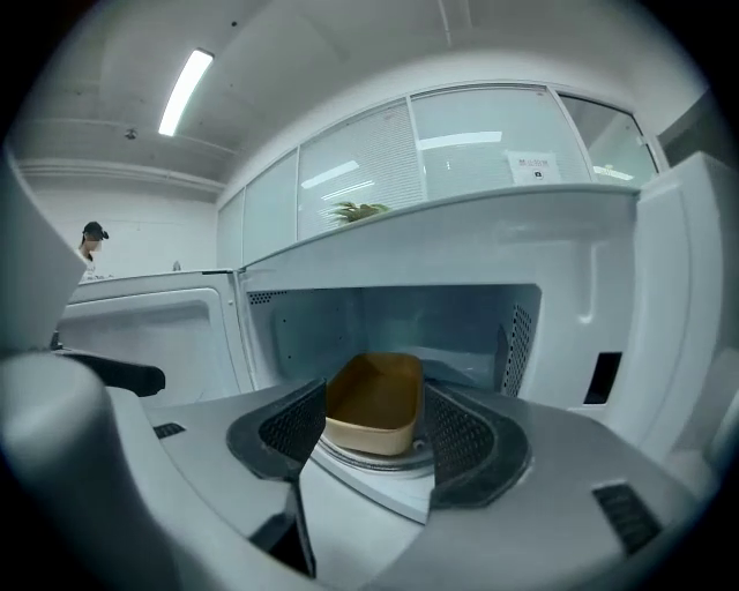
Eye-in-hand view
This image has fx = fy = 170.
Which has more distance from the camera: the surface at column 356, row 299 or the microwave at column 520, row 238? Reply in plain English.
I'd go with the surface at column 356, row 299.
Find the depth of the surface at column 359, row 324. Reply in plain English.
The depth is 0.41 metres.
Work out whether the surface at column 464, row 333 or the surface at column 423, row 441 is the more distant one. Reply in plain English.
The surface at column 464, row 333 lies farther out.
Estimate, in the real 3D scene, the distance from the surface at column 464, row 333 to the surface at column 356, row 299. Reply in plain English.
The distance is about 0.24 metres.
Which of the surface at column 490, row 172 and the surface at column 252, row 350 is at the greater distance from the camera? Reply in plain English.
The surface at column 490, row 172.
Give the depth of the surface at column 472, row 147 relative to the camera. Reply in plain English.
It's 0.77 metres away.
